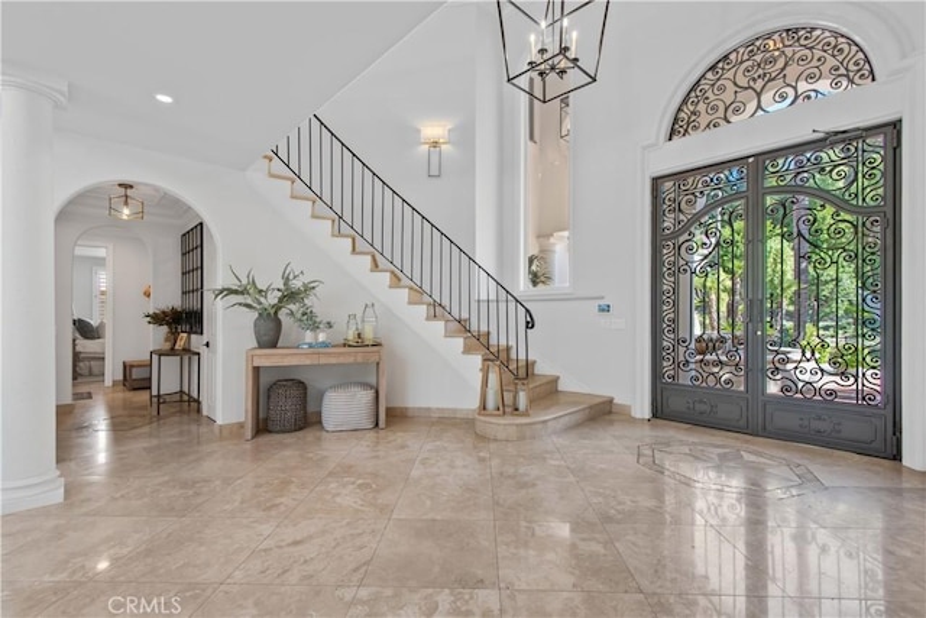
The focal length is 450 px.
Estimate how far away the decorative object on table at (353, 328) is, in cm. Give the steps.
Edges: (354, 313), (352, 344)
True size ≈ 34.0 cm
Size in pixels = √((354 - 352)² + (344 - 313)²) = 31 px
Depth = focal length × true size / size in pixels = 450 × 34.0 / 31 = 493.5 cm
